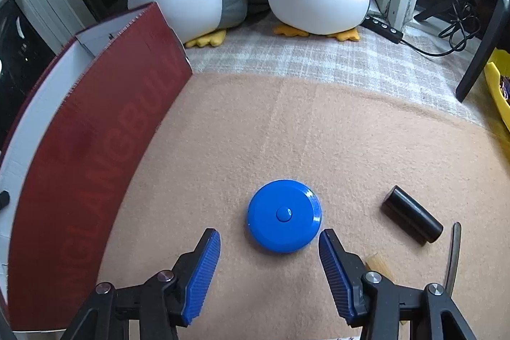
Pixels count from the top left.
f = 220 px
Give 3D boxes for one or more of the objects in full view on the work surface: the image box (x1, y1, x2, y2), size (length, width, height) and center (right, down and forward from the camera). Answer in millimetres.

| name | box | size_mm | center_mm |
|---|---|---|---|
| black cylinder | [382, 185, 443, 245] | [53, 16, 16] | [113, 34, 128] |

